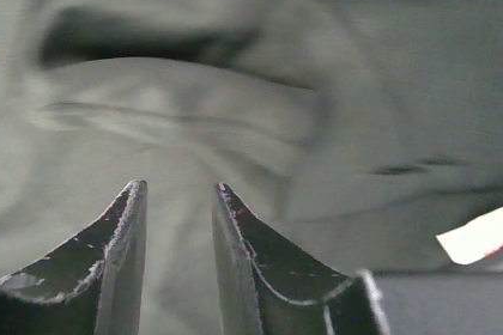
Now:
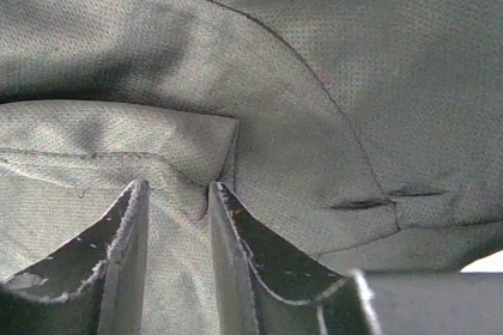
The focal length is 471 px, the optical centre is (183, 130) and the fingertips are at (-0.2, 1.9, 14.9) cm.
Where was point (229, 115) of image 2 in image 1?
[312, 88]
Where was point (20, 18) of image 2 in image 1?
out of view
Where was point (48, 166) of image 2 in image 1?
[141, 124]
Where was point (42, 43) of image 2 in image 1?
[142, 8]
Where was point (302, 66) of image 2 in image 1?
[368, 53]
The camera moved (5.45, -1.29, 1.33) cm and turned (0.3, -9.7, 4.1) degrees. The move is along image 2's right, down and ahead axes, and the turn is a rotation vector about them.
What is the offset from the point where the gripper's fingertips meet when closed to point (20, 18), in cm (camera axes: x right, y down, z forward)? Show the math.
Same point in image 1: out of view, so can't triangulate
Estimated depth ≈ 14.7 cm
Right of the camera = (x - centre x) * depth / focal length = (20 - 183) * 14.7 / 471 = -5.1 cm
Down from the camera = (y - centre y) * depth / focal length = (18 - 130) * 14.7 / 471 = -3.5 cm
From the fingertips = (right, down, depth) - fingertips = (-5.1, -3.5, 14.7) - (-0.2, 1.9, 14.9) = (-4.9, -5.4, -0.2) cm
Would the fingertips close on that exact spot? no
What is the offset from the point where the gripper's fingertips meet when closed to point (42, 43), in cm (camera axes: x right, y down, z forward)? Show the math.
Same point in image 1: (142, 8)
Lens distortion: small
With the camera's turn undone = (142, 8) rotated by (-0.3, 9.7, -4.1) degrees = (213, 11)
Disparity in x = 213 - 42 = 171 px
Pixels from centre = 213 - 183 = 30 px
Depth = (focal length * move right - pixels from centre * move ahead) / disparity = (471 * 5.45 - 30 * 1.33) / 171 = (2566.95 - 39.9) / 171 = 2527.05 / 171 = 14.8 cm
Right of the camera = (x - centre x) * depth / focal length = (42 - 183) * 14.8 / 471 = -4.4 cm
Down from the camera = (y - centre y) * depth / focal length = (43 - 130) * 14.8 / 471 = -2.7 cm
From the fingertips = (right, down, depth) - fingertips = (-4.4, -2.7, 14.8) - (-0.2, 1.9, 14.9) = (-4.2, -4.6, -0.1) cm
Would the fingertips close on that exact spot? no
